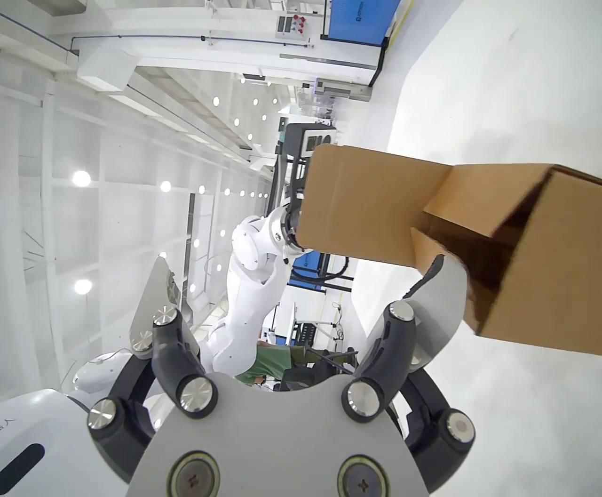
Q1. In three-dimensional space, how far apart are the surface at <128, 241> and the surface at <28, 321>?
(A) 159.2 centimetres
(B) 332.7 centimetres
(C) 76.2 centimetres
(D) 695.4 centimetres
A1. A

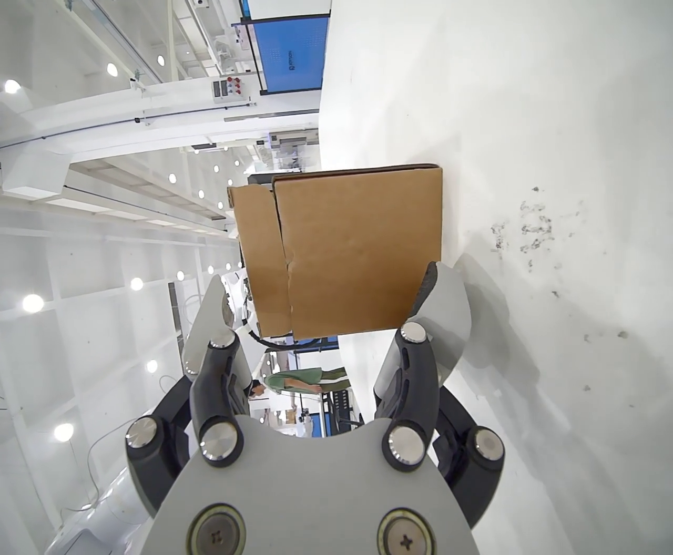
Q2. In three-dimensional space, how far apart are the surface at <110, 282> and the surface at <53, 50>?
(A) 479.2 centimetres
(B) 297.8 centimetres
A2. B

